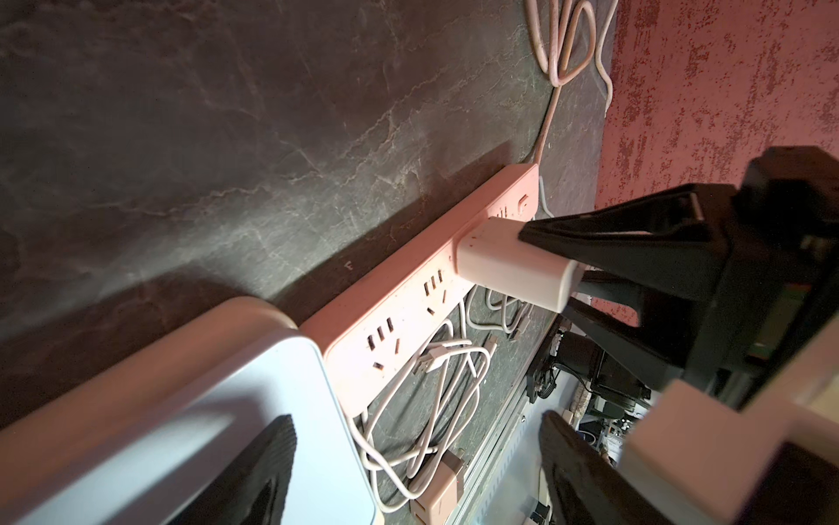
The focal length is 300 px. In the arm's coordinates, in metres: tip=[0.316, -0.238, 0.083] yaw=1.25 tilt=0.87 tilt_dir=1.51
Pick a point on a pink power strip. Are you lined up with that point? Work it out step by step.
Pink power strip: pixel (368, 330)
Going straight down, the gripper lands at: (335, 369)
Gap right in the picture ≈ 0.018 m
Gap up in the picture ≈ 0.010 m
Picture right, in the arm's axes = (cos(yaw), sin(yaw)) = (cos(1.25), sin(1.25)) = (0.315, 0.949)
Picture up, in the arm's axes = (-sin(yaw), cos(yaw)) = (-0.949, 0.315)
Move = gap right × picture right + gap up × picture up = 0.018 × (0.315, 0.949) + 0.010 × (-0.949, 0.315) = (-0.004, 0.020) m
Target = tip + move = (0.316, -0.238) + (-0.004, 0.020) = (0.312, -0.218) m
Distance to move = √((-0.004)² + 0.020²) = 0.02040 m
Lined up (within 0.02 m)? 0.02040 ≥ 0.02, so no
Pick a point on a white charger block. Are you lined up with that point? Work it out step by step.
White charger block: pixel (502, 263)
Going straight down, the gripper lands at: (335, 369)
Gap right in the picture ≈ 0.082 m
Gap up in the picture ≈ 0.032 m
Picture right, in the arm's axes = (cos(yaw), sin(yaw)) = (cos(1.25), sin(1.25)) = (0.315, 0.949)
Picture up, in the arm's axes = (-sin(yaw), cos(yaw)) = (-0.949, 0.315)
Move = gap right × picture right + gap up × picture up = 0.082 × (0.315, 0.949) + 0.032 × (-0.949, 0.315) = (-0.005, 0.088) m
Target = tip + move = (0.316, -0.238) + (-0.005, 0.088) = (0.311, -0.150) m
Distance to move = √((-0.005)² + 0.088²) = 0.088 m
Lined up (within 0.02 m)? 0.088 ≥ 0.02, so no
